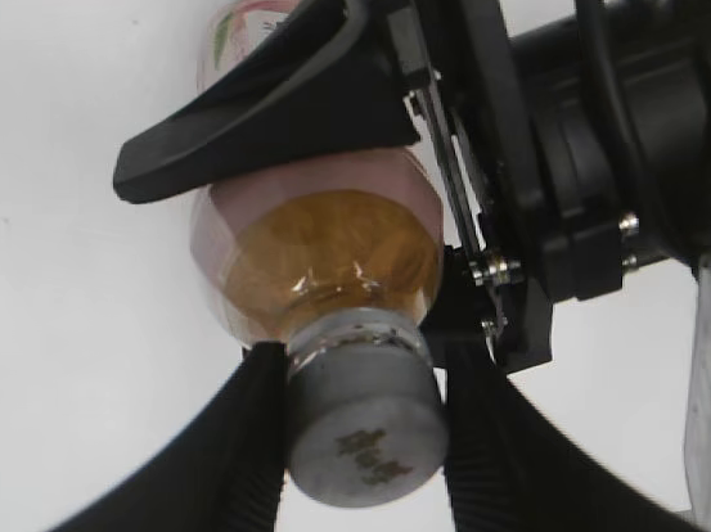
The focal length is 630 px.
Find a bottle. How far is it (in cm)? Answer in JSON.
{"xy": [318, 251], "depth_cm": 12.2}
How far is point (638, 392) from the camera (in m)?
0.476
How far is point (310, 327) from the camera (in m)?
0.110
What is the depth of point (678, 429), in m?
0.515
